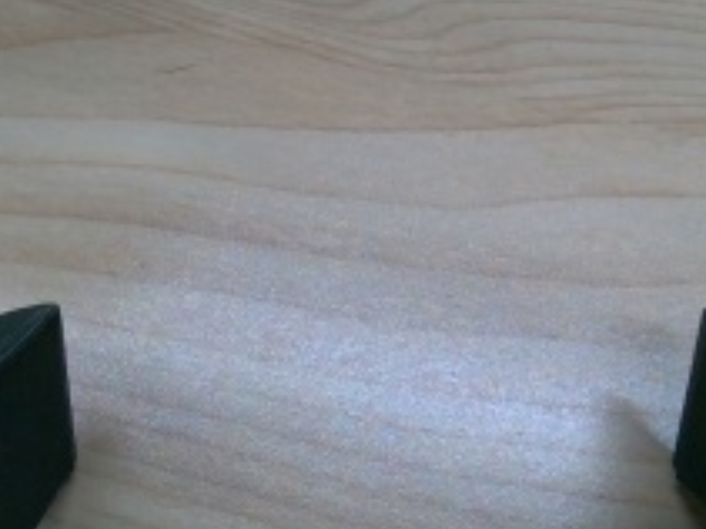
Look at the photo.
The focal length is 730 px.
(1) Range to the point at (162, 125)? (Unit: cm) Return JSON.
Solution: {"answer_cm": 7.8}
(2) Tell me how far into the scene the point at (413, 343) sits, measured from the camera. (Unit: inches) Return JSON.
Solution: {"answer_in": 2.6}
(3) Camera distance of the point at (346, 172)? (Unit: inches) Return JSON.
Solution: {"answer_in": 3.0}
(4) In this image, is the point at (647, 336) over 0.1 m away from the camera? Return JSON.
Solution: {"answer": false}
